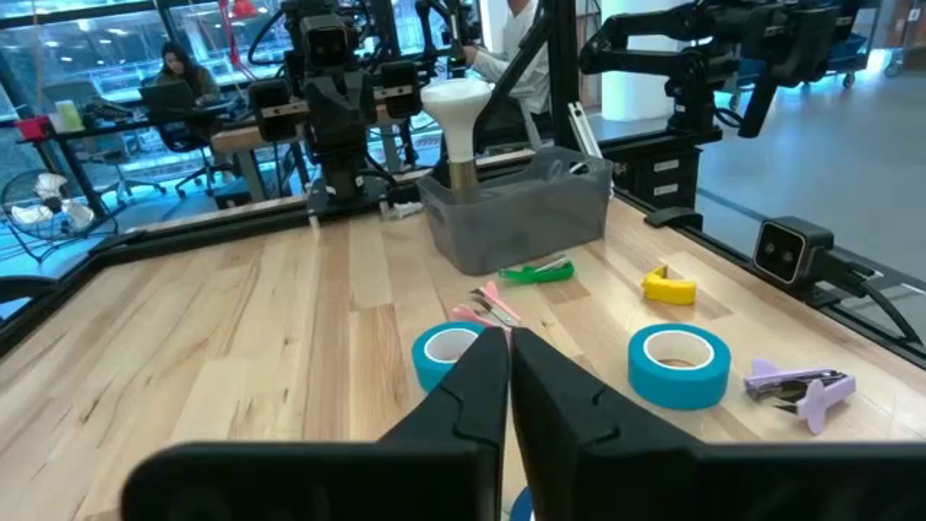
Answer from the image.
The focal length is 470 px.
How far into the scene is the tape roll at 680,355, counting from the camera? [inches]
12.4 inches

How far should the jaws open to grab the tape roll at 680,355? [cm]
5.8 centimetres

